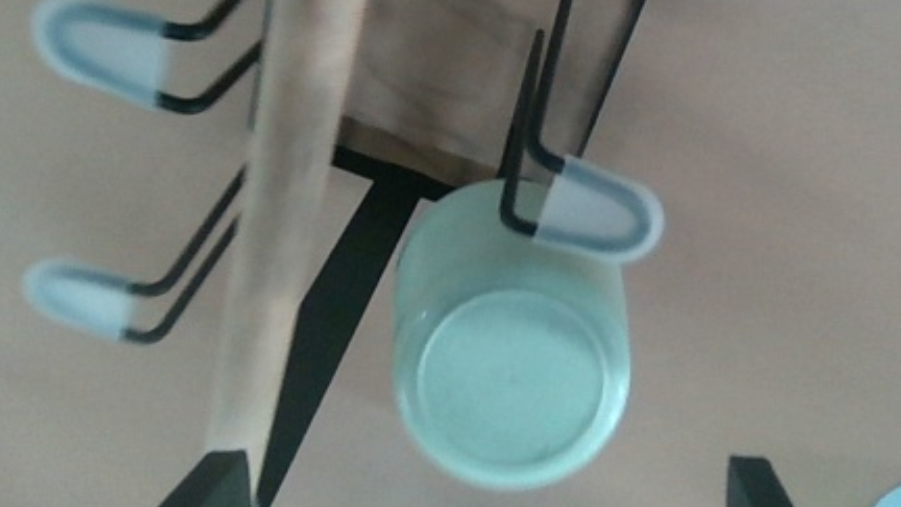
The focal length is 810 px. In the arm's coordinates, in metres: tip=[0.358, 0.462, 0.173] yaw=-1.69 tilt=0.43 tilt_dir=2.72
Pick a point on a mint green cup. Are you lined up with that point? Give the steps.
Mint green cup: at (509, 366)
Spot straight below the gripper: (527, 339)
Offset right in the image ≈ -0.004 m
Offset up in the image ≈ -0.008 m
Image right, in the arm's axes = (cos(yaw), sin(yaw)) = (cos(-1.69), sin(-1.69)) = (-0.119, -0.993)
Image up, in the arm's axes = (-sin(yaw), cos(yaw)) = (0.993, -0.119)
Move = offset right * image right + offset up * image up = -0.004 * (-0.119, -0.993) + (-0.008) * (0.993, -0.119) = (-0.007, 0.005) m
New position = tip + move = (0.358, 0.462) + (-0.007, 0.005) = (0.351, 0.467) m
Distance to move = sqrt((-0.007)^2 + 0.005^2) = 0.009 m
Lined up (within 0.02 m)? 0.009 < 0.02, so yes
